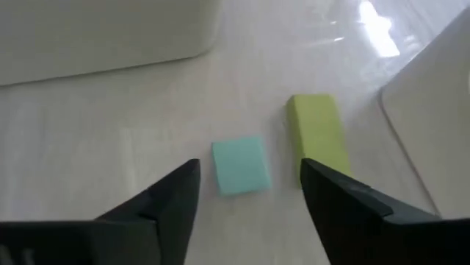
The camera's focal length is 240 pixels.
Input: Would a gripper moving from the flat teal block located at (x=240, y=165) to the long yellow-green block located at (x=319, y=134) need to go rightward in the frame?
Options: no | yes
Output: yes
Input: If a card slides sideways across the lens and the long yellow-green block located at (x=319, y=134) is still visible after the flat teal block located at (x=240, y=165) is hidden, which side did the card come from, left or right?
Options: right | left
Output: left
